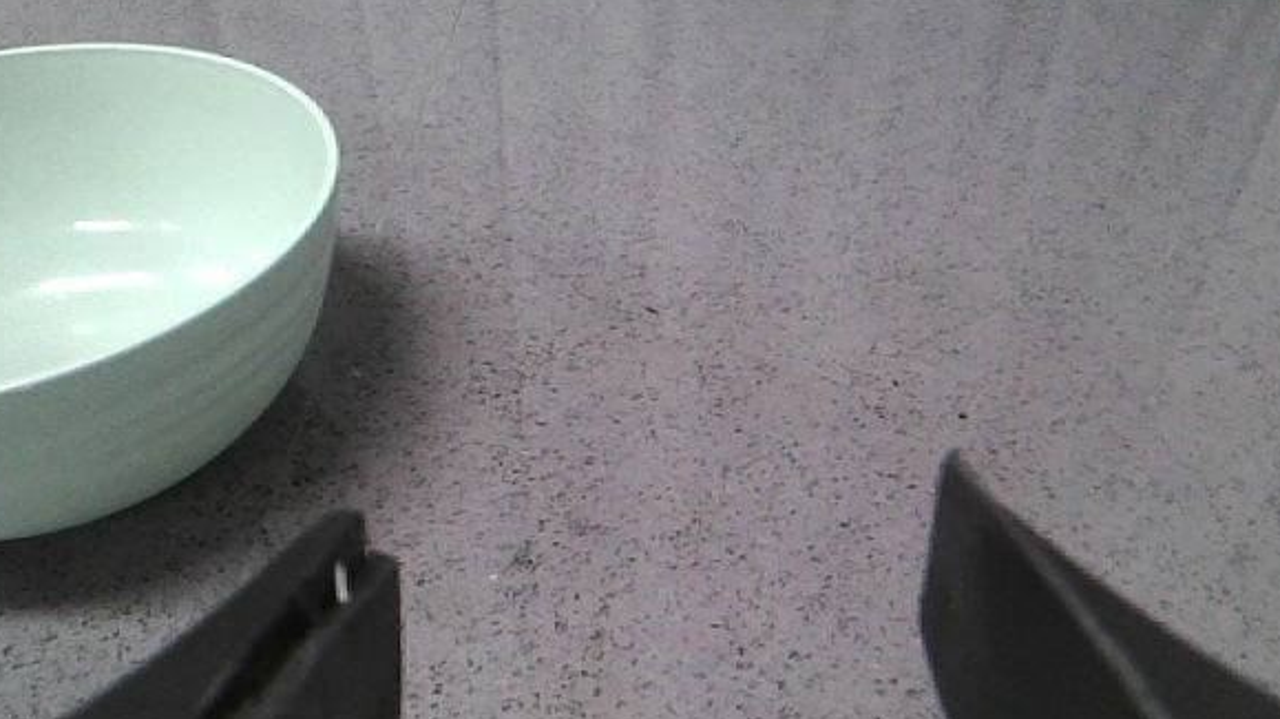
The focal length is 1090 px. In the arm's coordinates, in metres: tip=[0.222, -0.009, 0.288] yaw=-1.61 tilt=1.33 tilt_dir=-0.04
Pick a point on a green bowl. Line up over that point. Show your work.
Green bowl: at (100, 275)
Spot straight below the gripper: below the image
Gap right in the image ≈ -0.210 m
Gap up in the image ≈ 0.269 m
Image right, in the arm's axes = (cos(yaw), sin(yaw)) = (cos(-1.61), sin(-1.61)) = (-0.039, -0.999)
Image up, in the arm's axes = (-sin(yaw), cos(yaw)) = (0.999, -0.039)
Move = gap right × image right + gap up × image up = -0.210 × (-0.039, -0.999) + 0.269 × (0.999, -0.039) = (0.277, 0.199) m
Goal = tip + move = (0.222, -0.009) + (0.277, 0.199) = (0.499, 0.190) m
Length of the move = √(0.277² + 0.199²) = 0.341 m
Already lined up (within 0.02 m)? 0.341 ≥ 0.02, so no
